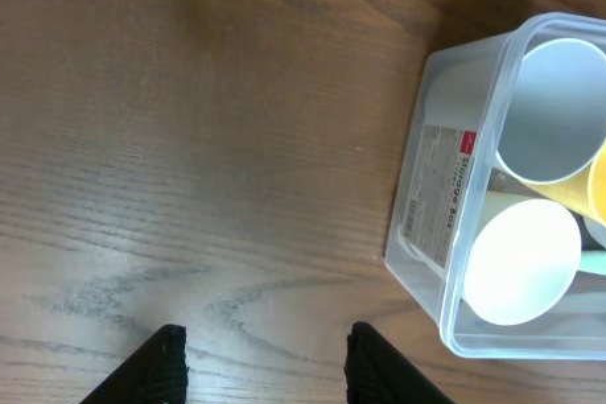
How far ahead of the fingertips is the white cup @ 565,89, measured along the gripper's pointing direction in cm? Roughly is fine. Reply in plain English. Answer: Measured along the approach axis, the fingertips are short of the white cup @ 565,89 by 18 centimeters.
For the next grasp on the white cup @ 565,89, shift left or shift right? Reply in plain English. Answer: The white cup @ 565,89 is positioned to the gripper's right.
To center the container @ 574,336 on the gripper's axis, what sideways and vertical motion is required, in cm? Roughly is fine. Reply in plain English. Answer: The sideways and vertical offset from the gripper's axis to the container @ 574,336 is 20 centimeters right and 12 centimeters down.
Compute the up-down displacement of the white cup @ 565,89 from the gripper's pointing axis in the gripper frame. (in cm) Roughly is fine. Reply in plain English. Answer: The gripper's vertical error to the white cup @ 565,89, expressed in its own frame, is 2 centimeters up.
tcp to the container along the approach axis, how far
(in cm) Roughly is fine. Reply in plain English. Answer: The container lies ahead of the gripper tips, along the gripper axis, by 13 centimeters.
